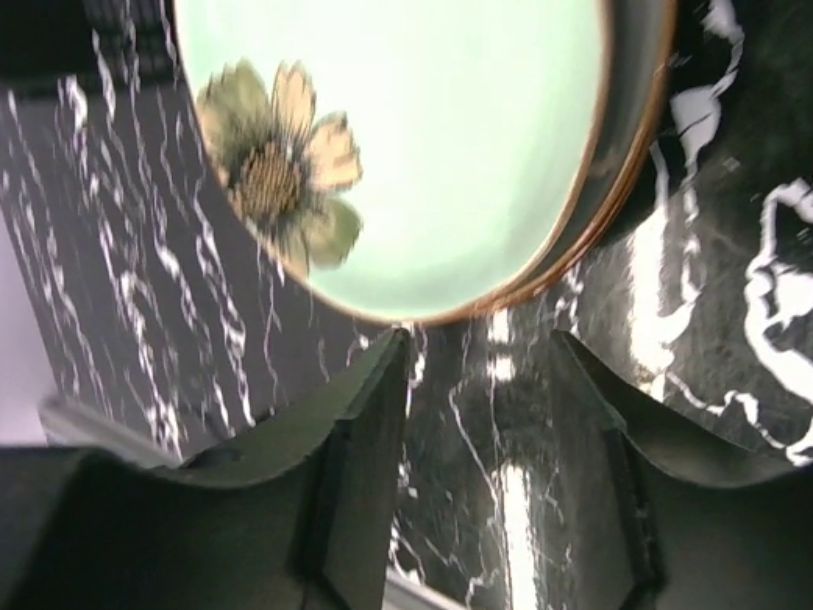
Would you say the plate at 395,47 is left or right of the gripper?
Left
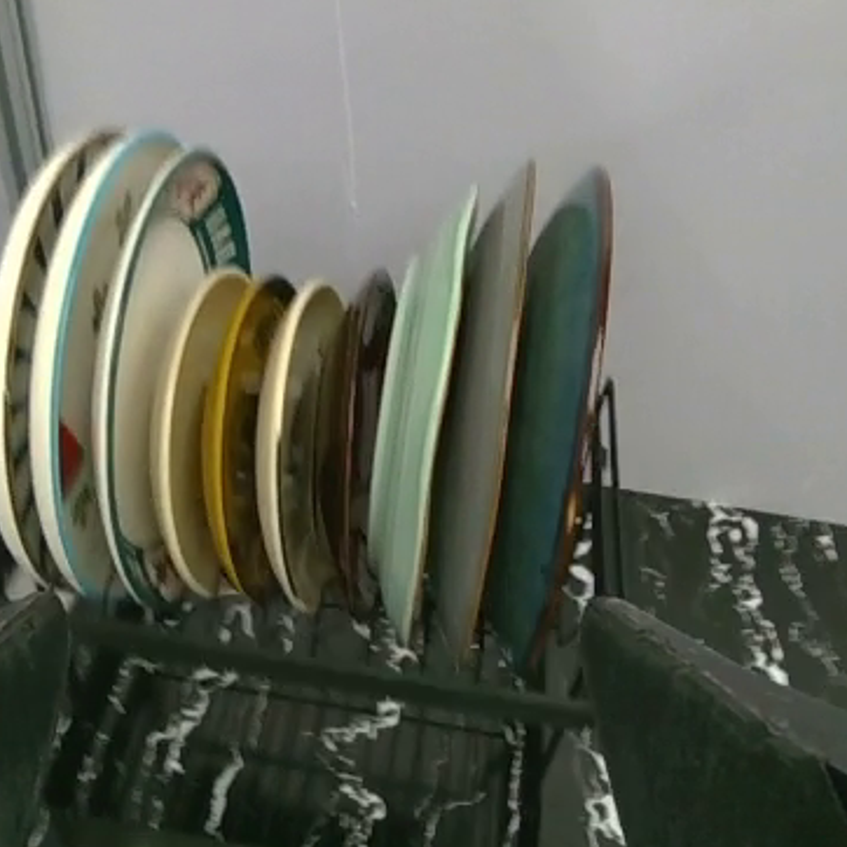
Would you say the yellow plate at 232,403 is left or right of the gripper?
Left
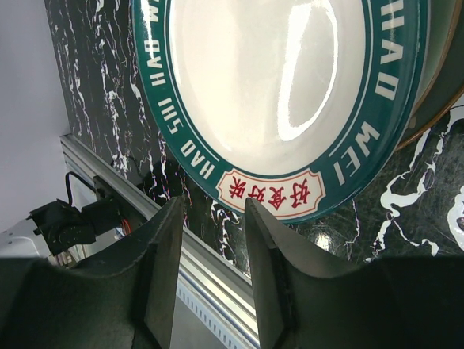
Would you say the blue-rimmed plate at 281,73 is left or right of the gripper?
Right
